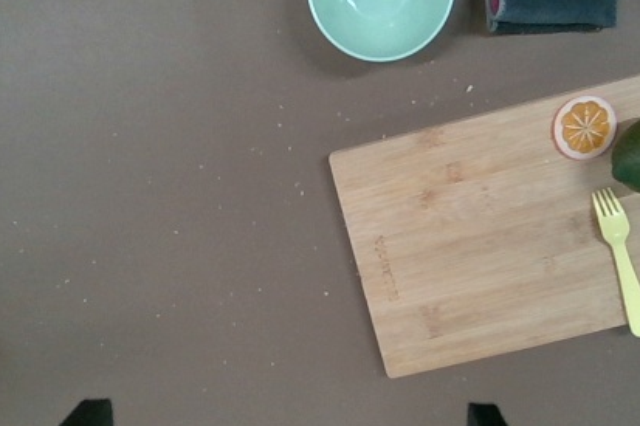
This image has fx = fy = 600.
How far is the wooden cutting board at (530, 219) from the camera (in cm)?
60.0
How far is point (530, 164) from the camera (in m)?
0.56
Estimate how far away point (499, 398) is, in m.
0.63
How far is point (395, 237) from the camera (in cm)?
57.5
